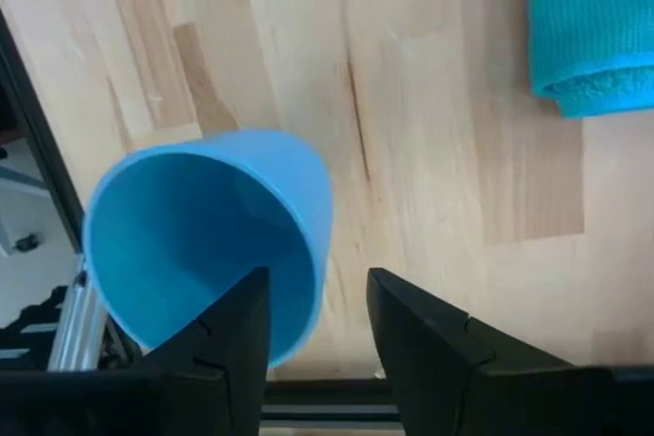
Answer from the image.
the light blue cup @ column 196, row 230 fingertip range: 3 inches
